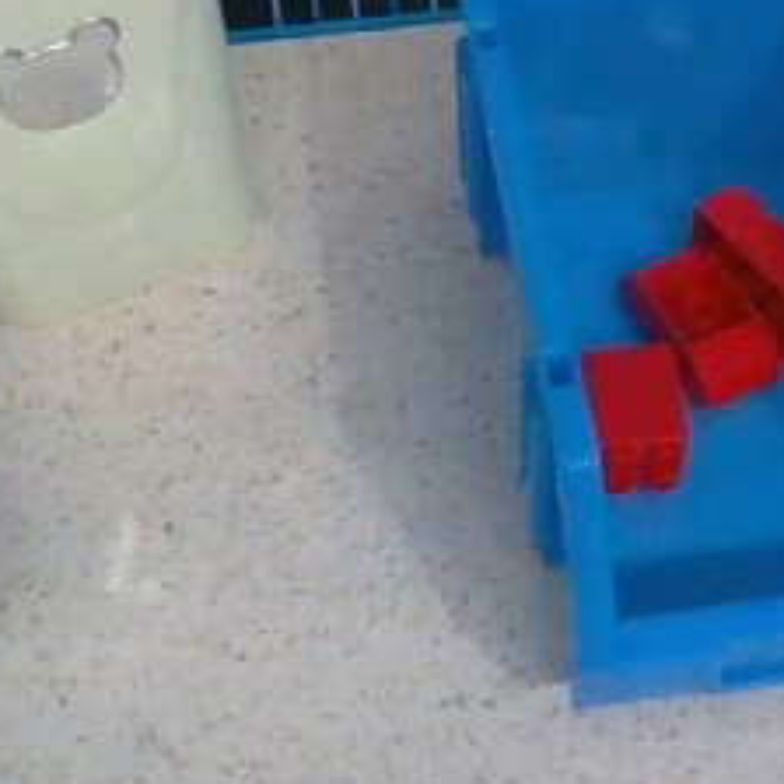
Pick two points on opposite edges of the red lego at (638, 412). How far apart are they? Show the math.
Physical size ≈ 4.9 cm
Endpoints: (626, 348), (654, 489)
Apparent size = sqrt((654 - 626)^2 + (489 - 348)^2) = 144 px
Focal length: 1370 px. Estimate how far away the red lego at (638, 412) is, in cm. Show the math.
Distance from the camera = focal length * physical size / apparent size = 1370 * 4.9 / 144 = 46.6 cm
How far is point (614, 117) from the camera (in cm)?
51.8
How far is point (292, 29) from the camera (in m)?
0.638
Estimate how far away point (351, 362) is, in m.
0.520
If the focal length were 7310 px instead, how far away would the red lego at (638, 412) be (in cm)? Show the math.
Distance from the camera = focal length * physical size / apparent size = 7310 * 4.9 / 144 = 248.7 cm
